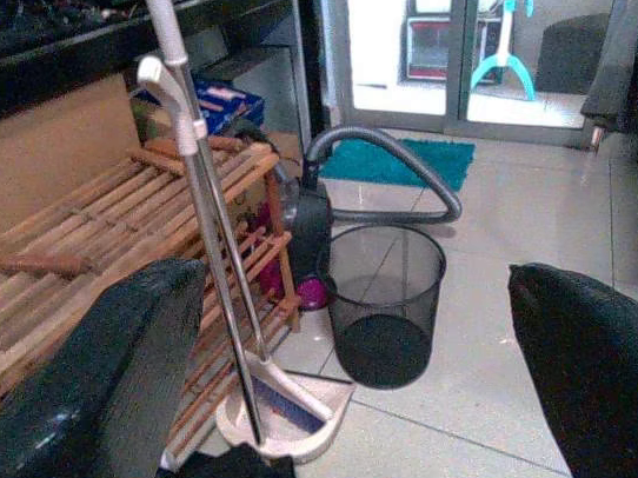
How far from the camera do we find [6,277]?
0.66m

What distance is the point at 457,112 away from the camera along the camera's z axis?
1776mm

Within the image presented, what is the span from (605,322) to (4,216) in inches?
35.82

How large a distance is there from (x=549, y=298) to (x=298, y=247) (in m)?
0.99

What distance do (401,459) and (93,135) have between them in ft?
2.69

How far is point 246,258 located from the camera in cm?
101.7

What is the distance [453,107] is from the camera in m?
1.77

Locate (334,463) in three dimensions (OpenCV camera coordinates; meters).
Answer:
(0.028, 0.404, 0.874)

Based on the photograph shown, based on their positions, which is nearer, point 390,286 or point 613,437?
point 613,437

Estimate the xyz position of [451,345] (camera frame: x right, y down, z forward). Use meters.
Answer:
(0.284, 0.229, 1.039)

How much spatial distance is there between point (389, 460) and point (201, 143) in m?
0.65

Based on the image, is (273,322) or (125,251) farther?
(273,322)

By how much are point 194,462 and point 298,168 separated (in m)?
0.80

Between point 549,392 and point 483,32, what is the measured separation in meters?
1.78

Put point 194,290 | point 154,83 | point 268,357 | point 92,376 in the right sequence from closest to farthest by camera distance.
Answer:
point 92,376 → point 194,290 → point 154,83 → point 268,357

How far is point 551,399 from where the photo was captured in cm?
8.6

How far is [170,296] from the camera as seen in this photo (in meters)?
0.08

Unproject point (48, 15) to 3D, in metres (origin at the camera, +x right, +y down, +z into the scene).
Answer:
(-0.483, -0.399, 0.853)

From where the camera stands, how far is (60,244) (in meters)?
0.72

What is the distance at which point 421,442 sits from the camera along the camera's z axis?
88.6cm

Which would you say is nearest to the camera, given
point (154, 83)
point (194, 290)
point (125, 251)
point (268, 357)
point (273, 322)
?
point (194, 290)

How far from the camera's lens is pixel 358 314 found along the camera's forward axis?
0.91 m
